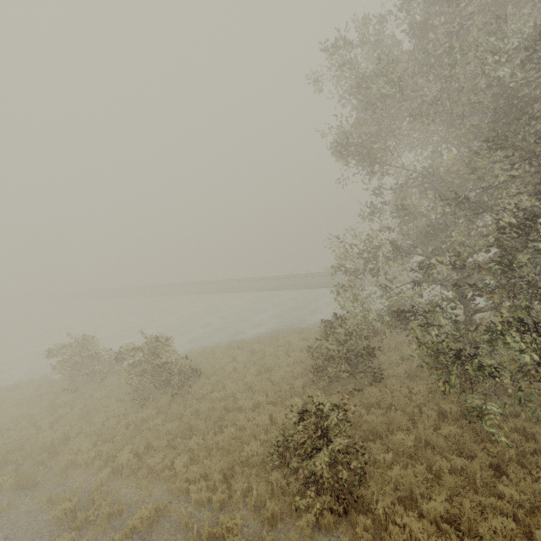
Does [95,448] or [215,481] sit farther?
[95,448]

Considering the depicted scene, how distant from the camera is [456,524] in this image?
6.34m

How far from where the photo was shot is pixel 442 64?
7.85m

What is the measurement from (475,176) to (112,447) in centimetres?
1496

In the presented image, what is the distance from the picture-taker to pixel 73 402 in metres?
13.9

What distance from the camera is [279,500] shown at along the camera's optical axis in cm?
762

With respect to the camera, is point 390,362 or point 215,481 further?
point 390,362

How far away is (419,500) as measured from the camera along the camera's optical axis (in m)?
6.89

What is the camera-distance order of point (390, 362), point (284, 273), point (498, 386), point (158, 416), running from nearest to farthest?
point (498, 386), point (158, 416), point (390, 362), point (284, 273)

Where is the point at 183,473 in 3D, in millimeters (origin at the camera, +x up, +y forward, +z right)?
(-6752, 8984, -2878)

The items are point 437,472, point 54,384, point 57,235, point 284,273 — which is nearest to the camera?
point 437,472

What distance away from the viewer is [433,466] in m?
7.70

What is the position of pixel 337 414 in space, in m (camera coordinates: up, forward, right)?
(-3.78, 7.09, 1.76)

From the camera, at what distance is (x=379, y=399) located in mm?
10812

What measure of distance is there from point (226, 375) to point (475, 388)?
10.8 meters

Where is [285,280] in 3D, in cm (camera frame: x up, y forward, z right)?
(-122, 3397, 186)

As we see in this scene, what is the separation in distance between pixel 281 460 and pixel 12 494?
8934 mm

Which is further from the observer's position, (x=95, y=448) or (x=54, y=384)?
(x=54, y=384)

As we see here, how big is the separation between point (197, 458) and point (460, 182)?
13211mm

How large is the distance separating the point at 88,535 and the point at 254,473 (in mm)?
4638

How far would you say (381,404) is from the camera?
10.5m

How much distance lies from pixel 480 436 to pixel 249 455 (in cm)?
747

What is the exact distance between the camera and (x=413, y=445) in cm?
874
